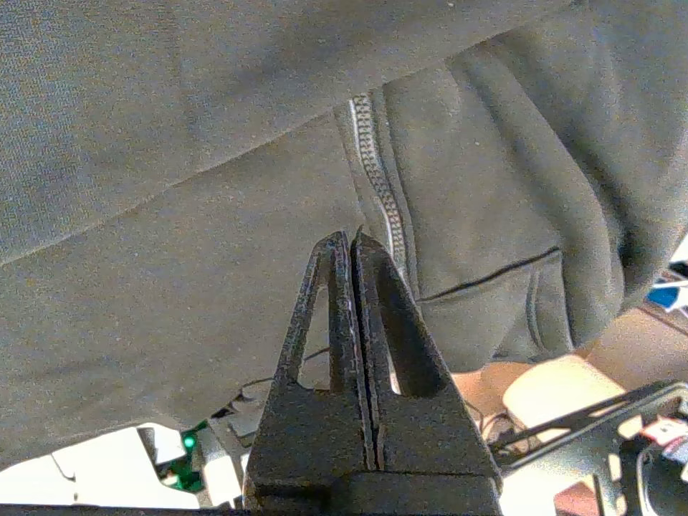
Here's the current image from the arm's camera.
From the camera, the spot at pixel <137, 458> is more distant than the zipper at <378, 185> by 0.420 metres.
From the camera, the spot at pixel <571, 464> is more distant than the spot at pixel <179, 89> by 0.284 metres.
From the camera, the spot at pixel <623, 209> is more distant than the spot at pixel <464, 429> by 0.190 metres.
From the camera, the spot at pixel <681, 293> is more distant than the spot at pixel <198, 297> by 0.998 metres.
